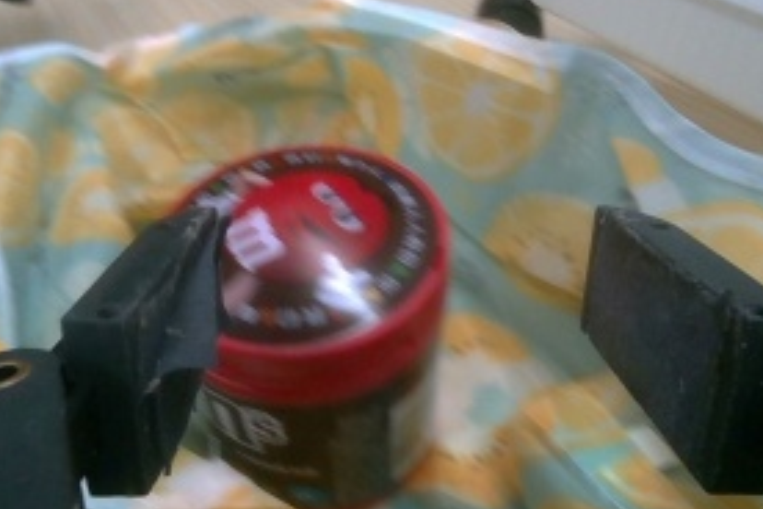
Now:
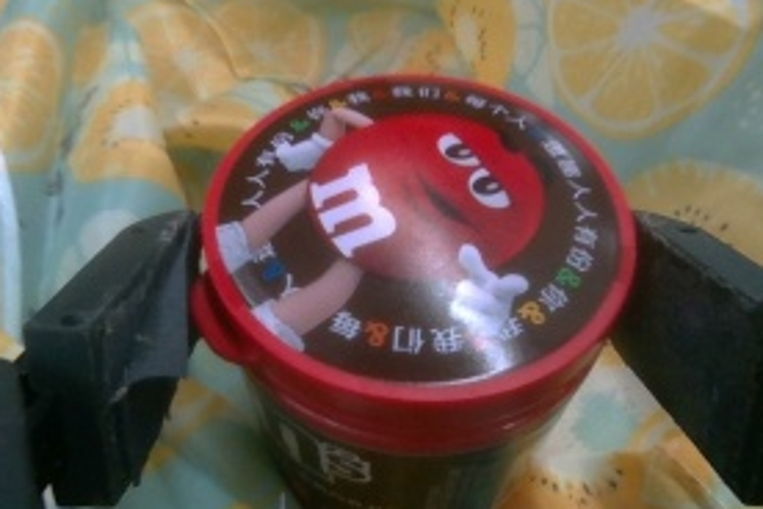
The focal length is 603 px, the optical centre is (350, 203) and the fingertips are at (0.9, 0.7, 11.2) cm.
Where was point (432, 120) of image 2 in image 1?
[312, 176]
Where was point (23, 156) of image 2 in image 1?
[10, 234]
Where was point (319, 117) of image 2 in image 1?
[238, 180]
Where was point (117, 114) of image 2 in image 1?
[85, 196]
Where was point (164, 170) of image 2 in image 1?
[124, 233]
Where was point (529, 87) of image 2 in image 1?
[414, 147]
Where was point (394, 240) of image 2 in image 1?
[282, 257]
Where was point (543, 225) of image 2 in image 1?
[385, 239]
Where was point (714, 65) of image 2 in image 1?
[534, 120]
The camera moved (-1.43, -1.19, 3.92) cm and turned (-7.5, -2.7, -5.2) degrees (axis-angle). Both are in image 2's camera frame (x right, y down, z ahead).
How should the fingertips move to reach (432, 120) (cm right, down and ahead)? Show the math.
In image 1: (312, 176)
Lens distortion: small
Corrected for the turn = (312, 176) rotated by (7.5, 2.7, 5.2) degrees = (346, 94)
Parallax in x = 346 − 432 = -86 px
Pixels from centre = 346 − 350 = -4 px
Depth = (focal length × move right − pixels from centre × move ahead) ÷ parallax = (603 × (-1.43) − (-4) × 3.92) ÷ (-86) = (-862.29 − (-15.68)) ÷ (-86) = -846.61 ÷ (-86) = 9.8 cm
Right of the camera = (x − centre x) × depth ÷ focal length = (432 − 350) × 9.8 ÷ 603 = 1.3 cm
Down from the camera = (y − centre y) × depth ÷ focal length = (120 − 203) × 9.8 ÷ 603 = -1.3 cm
From the fingertips = (right, down, depth) − fingertips = (1.3, -1.3, 9.8) − (0.9, 0.7, 11.2) = (0.4, -2.0, -1.4) cm
Between the fingers? no
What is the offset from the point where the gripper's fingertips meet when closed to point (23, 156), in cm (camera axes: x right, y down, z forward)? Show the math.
In image 1: (10, 234)
Lens distortion: small
Corrected for the turn = (10, 234) rotated by (7.5, 2.7, 5.2) degrees = (47, 126)
Parallax in y = 126 − 156 = -30 px
Pixels from centre = 126 − 203 = -77 px
Depth = (focal length × move down − pixels from centre × move ahead) ÷ parallax = (603 × (-1.19) − (-77) × 3.92) ÷ (-30) = (-717.57 − (-301.84)) ÷ (-30) = -415.73 ÷ (-30) = 13.9 cm
Right of the camera = (x − centre x) × depth ÷ focal length = (23 − 350) × 13.9 ÷ 603 = -7.5 cm
Down from the camera = (y − centre y) × depth ÷ focal length = (156 − 203) × 13.9 ÷ 603 = -1.1 cm
From the fingertips = (right, down, depth) − fingertips = (-7.5, -1.1, 13.9) − (0.9, 0.7, 11.2) = (-8.4, -1.8, 2.7) cm
Between the fingers? no
